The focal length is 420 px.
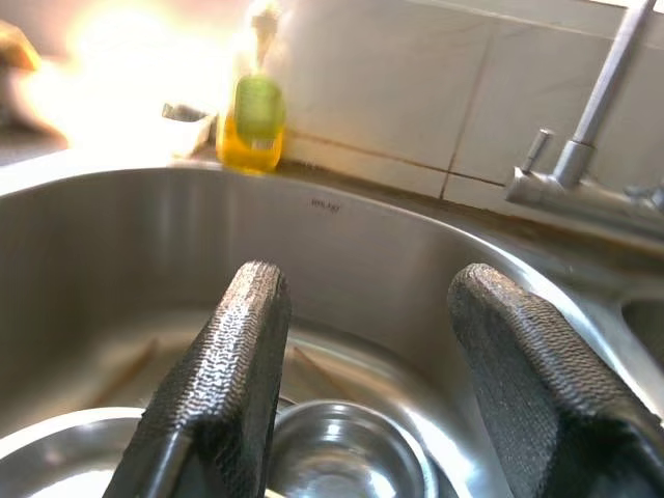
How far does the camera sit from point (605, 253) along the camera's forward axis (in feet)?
1.396

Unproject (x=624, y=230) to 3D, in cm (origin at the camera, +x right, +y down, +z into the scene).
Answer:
(24.0, -1.1, 34.8)

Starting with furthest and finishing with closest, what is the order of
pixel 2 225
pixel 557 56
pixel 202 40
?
pixel 202 40
pixel 557 56
pixel 2 225

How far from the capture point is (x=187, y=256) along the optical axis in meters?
0.455

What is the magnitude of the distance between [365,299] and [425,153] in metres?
0.174

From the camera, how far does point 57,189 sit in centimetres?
34.7

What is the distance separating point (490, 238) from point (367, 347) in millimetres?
182

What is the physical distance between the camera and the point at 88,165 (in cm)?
37.9

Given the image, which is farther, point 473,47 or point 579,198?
point 473,47

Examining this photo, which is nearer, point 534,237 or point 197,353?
point 197,353

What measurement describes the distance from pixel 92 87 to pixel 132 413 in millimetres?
345

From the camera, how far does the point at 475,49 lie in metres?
0.414

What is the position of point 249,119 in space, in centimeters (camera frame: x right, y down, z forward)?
(-8.4, -12.4, 41.7)

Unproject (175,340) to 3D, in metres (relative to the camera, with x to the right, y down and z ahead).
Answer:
(-0.174, 0.106, 0.463)

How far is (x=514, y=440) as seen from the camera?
6.9 cm

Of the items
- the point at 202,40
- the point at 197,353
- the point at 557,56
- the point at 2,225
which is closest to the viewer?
the point at 197,353

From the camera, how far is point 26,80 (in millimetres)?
398

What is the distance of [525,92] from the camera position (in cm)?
41.9

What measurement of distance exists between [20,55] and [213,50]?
0.179 metres

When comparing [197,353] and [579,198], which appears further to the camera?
[579,198]

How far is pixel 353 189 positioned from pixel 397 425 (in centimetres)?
24.1

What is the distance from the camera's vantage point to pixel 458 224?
1.397ft

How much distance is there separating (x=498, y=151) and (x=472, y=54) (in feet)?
0.335
